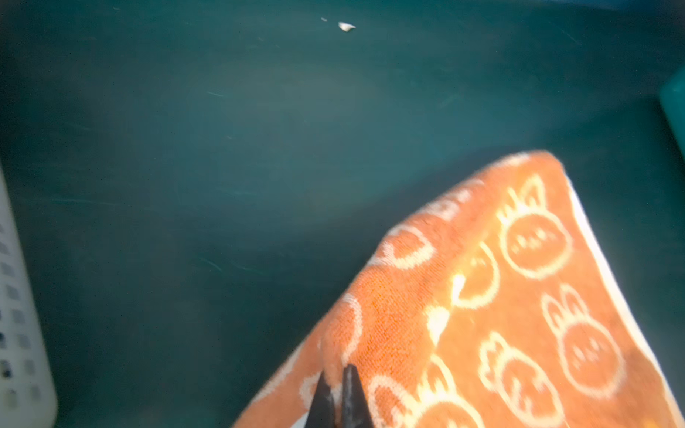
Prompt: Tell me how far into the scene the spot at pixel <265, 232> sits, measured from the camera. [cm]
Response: approx. 14.9 centimetres

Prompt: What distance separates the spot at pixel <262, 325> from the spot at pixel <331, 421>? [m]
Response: approx. 0.081 metres

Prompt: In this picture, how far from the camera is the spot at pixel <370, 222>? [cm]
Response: approx. 16.4 centimetres

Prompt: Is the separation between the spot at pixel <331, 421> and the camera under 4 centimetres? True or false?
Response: false

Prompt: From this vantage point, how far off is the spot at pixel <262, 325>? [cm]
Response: approx. 13.4 centimetres

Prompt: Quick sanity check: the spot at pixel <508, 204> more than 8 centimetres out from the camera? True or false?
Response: true

